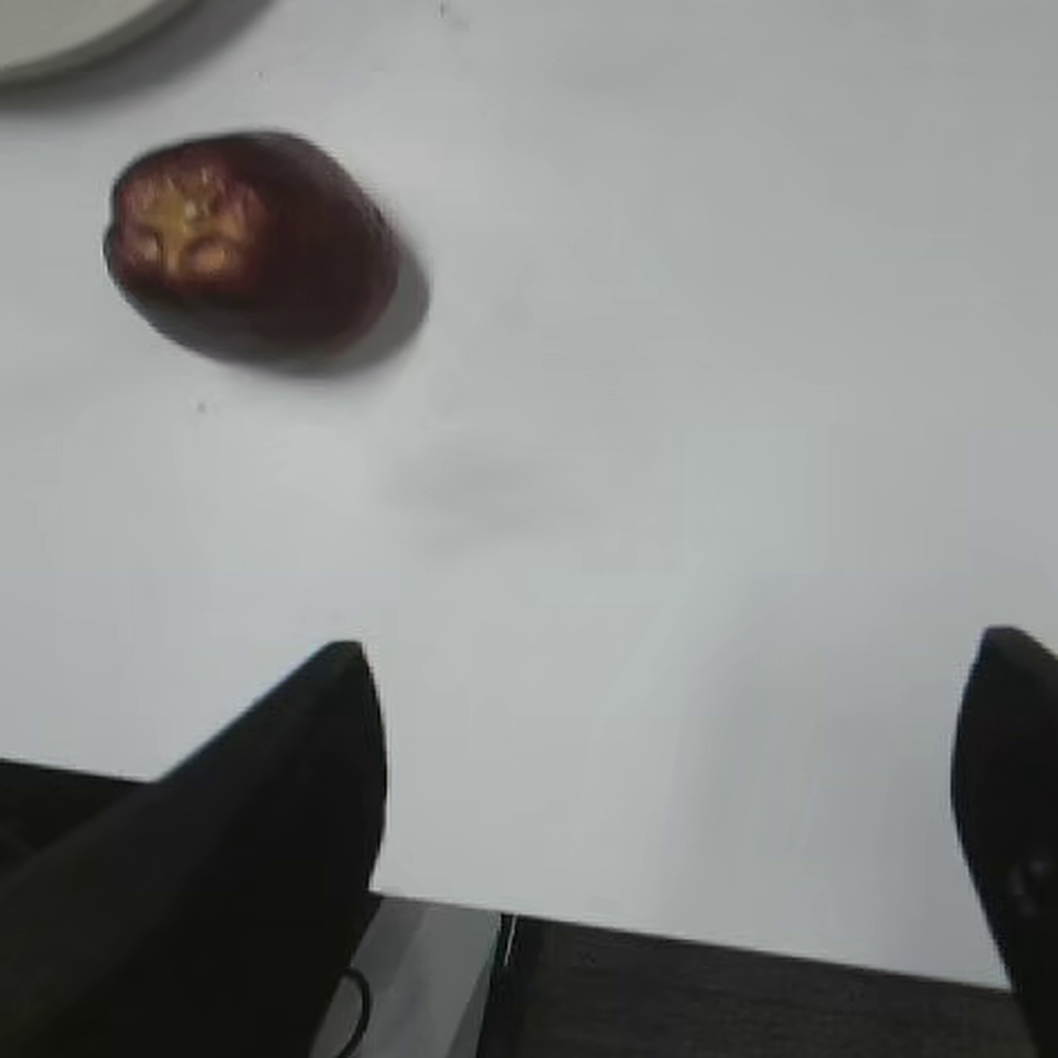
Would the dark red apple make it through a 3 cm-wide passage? Nope
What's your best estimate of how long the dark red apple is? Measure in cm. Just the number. 8.4
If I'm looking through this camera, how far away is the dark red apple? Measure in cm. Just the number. 27.8
